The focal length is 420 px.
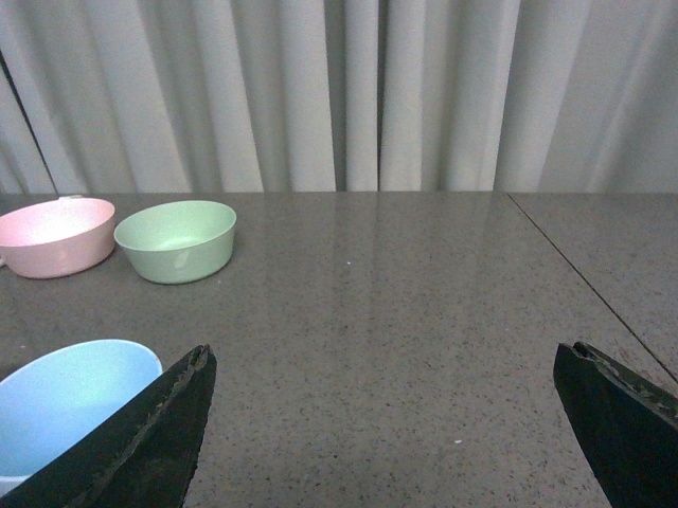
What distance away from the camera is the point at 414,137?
1.984 feet

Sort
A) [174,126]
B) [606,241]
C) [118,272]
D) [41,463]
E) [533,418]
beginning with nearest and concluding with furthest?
[41,463]
[533,418]
[118,272]
[606,241]
[174,126]

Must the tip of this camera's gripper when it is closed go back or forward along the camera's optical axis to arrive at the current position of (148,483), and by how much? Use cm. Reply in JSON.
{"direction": "back", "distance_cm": 2.9}

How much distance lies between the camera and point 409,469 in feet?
0.791

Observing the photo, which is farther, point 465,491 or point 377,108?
point 377,108

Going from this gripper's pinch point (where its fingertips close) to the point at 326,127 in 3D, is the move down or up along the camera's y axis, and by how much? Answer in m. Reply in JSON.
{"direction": "up", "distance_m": 0.209}

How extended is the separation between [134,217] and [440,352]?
0.338m

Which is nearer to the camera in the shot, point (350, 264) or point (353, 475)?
point (353, 475)

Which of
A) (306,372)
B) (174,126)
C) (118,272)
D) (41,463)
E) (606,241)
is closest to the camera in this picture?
(41,463)

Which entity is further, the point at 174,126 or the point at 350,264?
the point at 174,126

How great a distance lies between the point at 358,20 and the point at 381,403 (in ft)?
1.512

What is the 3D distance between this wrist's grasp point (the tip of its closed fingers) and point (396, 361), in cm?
22.6

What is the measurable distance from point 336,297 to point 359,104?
0.314 m

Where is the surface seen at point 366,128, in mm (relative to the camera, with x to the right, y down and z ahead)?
(37, -185, 597)

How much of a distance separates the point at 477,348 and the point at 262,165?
434 millimetres

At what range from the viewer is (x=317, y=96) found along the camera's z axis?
56.8cm

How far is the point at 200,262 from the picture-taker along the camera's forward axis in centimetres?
39.9

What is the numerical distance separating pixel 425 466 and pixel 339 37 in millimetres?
515

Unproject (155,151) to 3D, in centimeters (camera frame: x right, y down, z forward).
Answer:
(-26.7, -15.5, 60.6)

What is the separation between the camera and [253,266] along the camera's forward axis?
1.447ft

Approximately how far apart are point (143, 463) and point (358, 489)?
0.627ft

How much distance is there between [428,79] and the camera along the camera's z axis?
57.2 cm

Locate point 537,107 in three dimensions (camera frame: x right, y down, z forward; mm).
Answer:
(272, -209, 576)

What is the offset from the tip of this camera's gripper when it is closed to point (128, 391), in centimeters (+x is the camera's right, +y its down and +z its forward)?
(-12.0, 4.8, 12.3)

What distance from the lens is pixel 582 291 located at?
0.401 metres

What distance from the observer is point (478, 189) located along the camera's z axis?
25.51 inches

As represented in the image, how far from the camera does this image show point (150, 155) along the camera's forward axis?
0.609 meters
